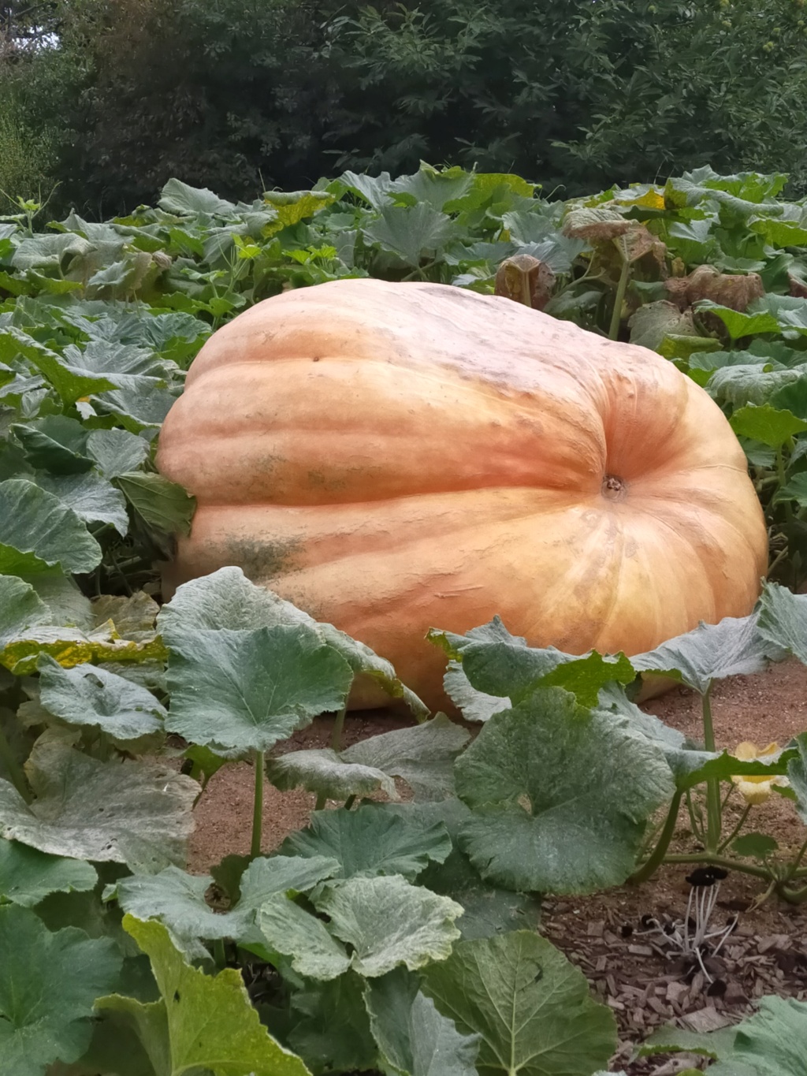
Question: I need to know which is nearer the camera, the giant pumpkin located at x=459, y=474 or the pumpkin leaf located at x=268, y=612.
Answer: The pumpkin leaf.

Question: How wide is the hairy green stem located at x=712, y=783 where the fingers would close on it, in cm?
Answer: 1.5 cm.

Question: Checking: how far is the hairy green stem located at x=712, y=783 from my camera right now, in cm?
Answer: 237.3 cm.

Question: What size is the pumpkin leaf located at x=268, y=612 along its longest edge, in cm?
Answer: 37.7 cm.

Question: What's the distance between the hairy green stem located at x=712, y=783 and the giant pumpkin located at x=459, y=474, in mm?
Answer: 839 mm.

